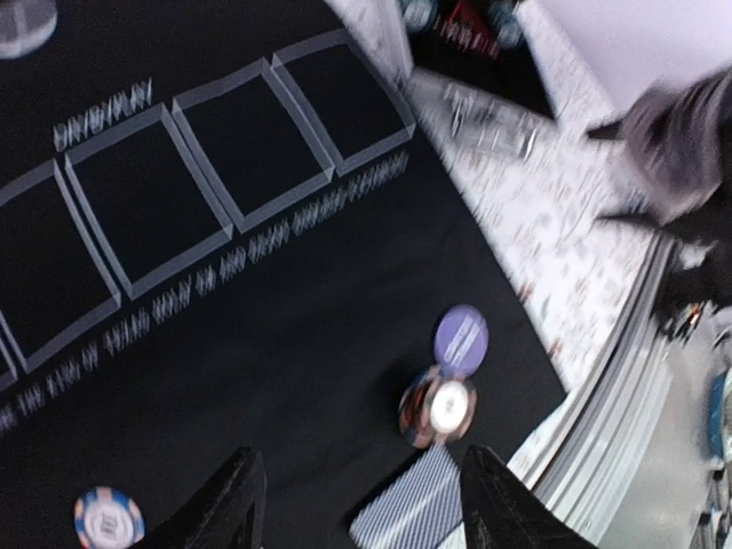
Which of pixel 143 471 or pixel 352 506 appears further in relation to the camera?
pixel 352 506

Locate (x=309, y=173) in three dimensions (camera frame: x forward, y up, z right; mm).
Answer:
(248, 63, -35)

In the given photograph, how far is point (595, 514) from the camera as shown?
0.31 meters

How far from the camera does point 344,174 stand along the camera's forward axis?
258 millimetres

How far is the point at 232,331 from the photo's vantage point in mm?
207

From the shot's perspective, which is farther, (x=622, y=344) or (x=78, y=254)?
(x=622, y=344)

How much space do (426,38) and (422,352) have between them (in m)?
0.29

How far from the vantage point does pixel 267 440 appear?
0.20m

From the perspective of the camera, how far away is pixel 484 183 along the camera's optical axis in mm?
329

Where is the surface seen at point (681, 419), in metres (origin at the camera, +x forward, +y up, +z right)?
(0.435, -0.233, 0.496)

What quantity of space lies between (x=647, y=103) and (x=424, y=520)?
262 mm

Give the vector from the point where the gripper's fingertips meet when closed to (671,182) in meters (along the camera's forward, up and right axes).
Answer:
(0.002, 0.080, 0.099)

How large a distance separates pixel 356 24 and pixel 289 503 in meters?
0.38

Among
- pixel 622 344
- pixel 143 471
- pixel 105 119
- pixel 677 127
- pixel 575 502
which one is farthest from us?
pixel 622 344

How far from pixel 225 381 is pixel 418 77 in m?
0.26

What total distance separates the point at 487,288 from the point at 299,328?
0.494 feet

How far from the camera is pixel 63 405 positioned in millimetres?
154

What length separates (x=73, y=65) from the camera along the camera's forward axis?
0.19m

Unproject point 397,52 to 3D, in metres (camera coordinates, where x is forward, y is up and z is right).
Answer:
(0.293, 0.183, 0.029)

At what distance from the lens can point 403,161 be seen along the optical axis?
0.915ft

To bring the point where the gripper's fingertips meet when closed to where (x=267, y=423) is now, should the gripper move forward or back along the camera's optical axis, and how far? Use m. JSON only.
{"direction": "forward", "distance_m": 0.108}

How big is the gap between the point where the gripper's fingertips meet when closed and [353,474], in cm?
14.2

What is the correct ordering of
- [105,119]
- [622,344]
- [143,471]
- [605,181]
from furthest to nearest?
[605,181] > [622,344] > [105,119] > [143,471]

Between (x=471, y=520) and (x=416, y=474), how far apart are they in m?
0.17

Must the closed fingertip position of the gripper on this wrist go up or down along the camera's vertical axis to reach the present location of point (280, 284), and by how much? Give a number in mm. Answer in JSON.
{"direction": "up", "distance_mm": 43}

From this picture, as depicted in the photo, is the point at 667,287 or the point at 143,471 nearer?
the point at 143,471

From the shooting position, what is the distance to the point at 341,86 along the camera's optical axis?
269mm
